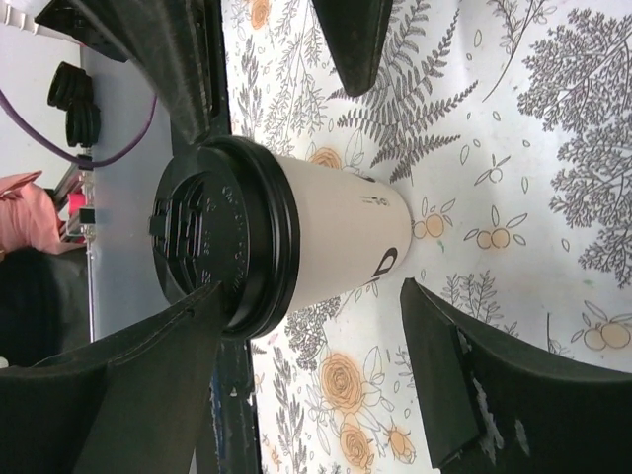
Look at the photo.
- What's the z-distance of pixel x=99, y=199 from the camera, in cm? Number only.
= 72.8
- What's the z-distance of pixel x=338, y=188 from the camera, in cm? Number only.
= 18.1
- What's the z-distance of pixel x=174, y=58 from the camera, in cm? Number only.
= 10.6
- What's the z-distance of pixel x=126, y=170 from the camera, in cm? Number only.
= 60.7
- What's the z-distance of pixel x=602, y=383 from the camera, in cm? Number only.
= 4.6
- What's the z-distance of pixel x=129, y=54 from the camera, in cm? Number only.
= 11.9
